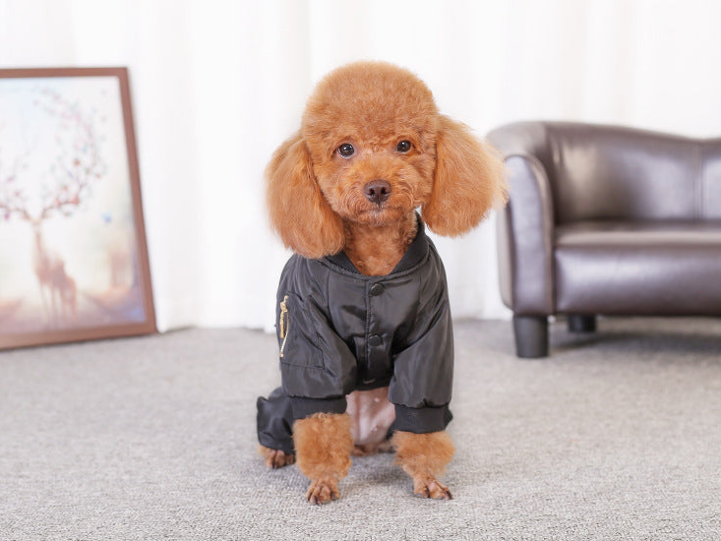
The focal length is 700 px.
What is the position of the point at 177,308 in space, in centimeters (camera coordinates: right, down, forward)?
(-69, 14, 267)

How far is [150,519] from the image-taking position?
121cm

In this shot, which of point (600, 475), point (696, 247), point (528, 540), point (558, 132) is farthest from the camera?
point (558, 132)

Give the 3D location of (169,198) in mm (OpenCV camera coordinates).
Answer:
(-706, -268, 2613)

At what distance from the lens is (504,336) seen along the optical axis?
8.16ft

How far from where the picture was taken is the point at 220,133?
2.59 m

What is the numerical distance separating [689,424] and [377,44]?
1.71 meters

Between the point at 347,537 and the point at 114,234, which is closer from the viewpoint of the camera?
the point at 347,537

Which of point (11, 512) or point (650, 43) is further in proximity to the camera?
point (650, 43)

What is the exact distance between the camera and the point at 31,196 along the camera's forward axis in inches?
96.0

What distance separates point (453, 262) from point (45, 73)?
1.61 m

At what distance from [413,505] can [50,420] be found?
39.1 inches

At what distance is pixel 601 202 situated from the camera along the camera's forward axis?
8.24 feet

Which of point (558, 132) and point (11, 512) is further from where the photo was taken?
point (558, 132)

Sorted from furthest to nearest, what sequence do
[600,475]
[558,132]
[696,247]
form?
[558,132] → [696,247] → [600,475]

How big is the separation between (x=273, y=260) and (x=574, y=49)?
1.41m

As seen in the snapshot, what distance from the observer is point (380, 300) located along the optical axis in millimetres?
1207

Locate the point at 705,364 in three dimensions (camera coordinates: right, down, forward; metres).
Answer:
(1.04, 0.28, 2.11)

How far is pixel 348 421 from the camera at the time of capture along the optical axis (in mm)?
1286

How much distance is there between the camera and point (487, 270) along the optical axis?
2.77 metres

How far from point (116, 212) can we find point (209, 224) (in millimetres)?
338

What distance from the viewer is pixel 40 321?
2455 millimetres

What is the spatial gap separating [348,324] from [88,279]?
1.61m
